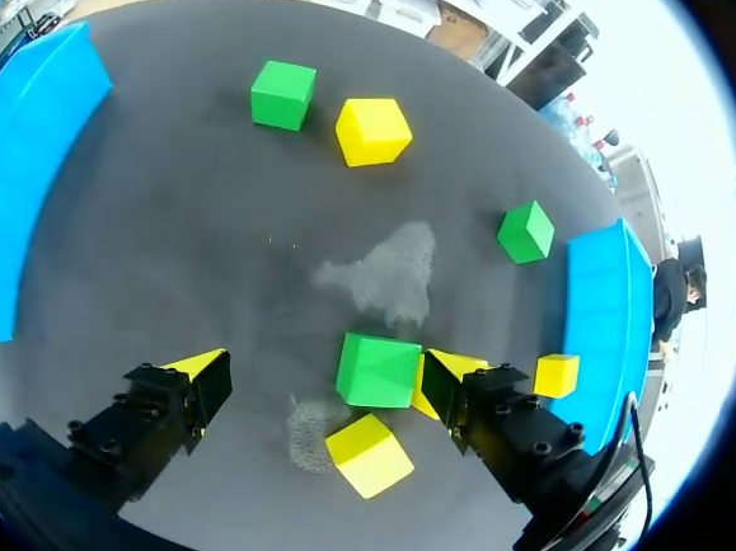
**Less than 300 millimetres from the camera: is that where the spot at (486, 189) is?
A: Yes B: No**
A

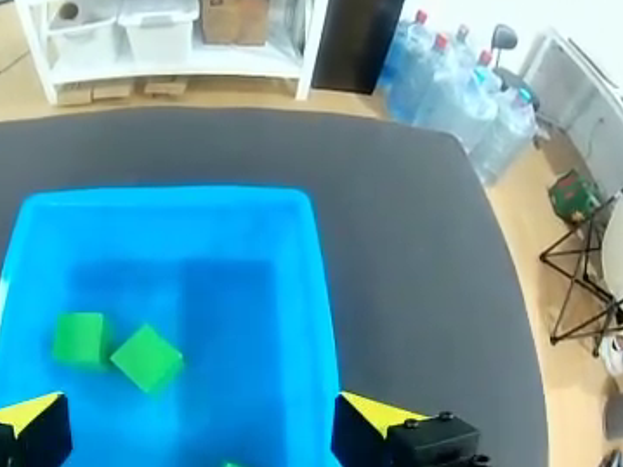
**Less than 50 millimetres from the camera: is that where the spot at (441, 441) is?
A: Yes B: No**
B

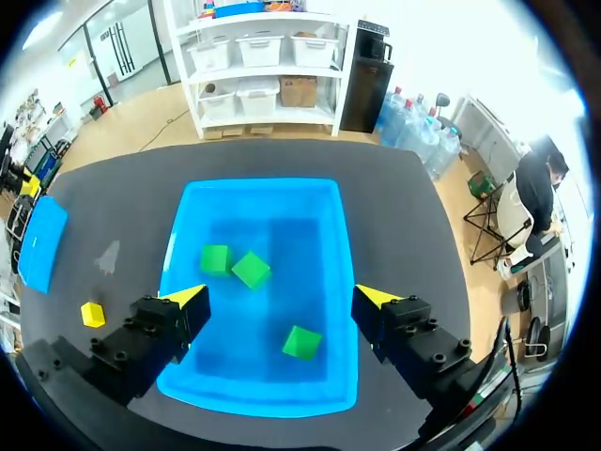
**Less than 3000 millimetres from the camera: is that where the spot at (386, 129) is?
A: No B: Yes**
B

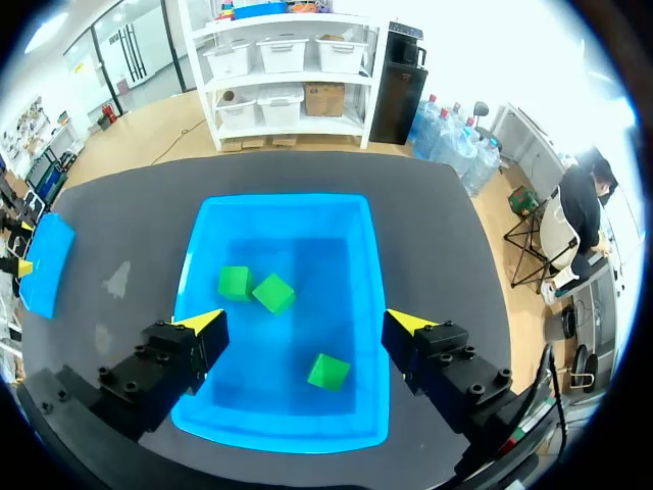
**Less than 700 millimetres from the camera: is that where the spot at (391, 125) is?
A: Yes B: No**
B

